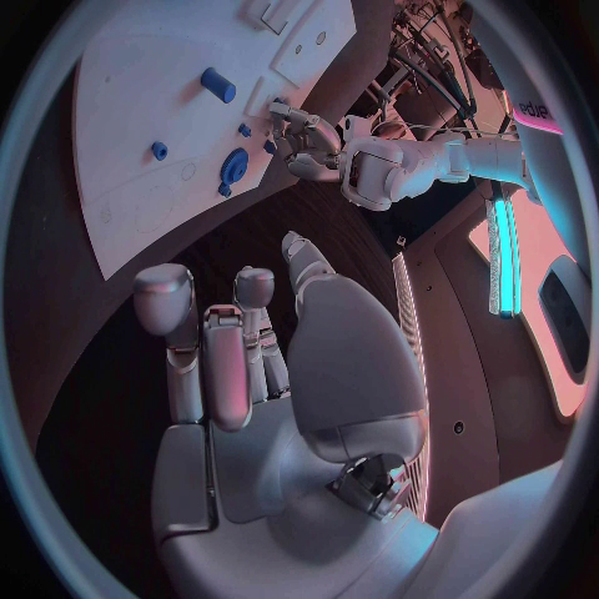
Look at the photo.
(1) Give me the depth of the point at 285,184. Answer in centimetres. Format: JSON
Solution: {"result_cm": 63.4}
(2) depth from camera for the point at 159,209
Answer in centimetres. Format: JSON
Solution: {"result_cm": 17.3}
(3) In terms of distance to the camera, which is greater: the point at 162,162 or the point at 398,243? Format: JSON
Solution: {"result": "point at 398,243"}
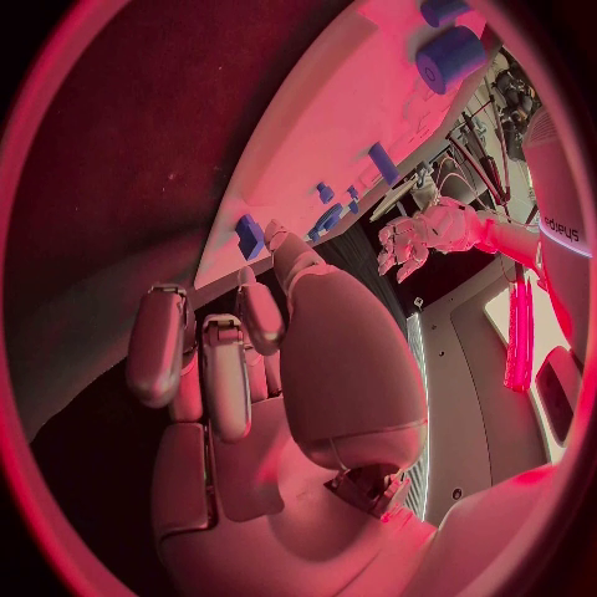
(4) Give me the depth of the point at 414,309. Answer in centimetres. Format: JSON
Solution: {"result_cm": 250.0}
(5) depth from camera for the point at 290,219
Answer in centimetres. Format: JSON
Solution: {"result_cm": 20.0}
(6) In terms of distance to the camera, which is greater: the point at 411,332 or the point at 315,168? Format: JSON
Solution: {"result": "point at 411,332"}
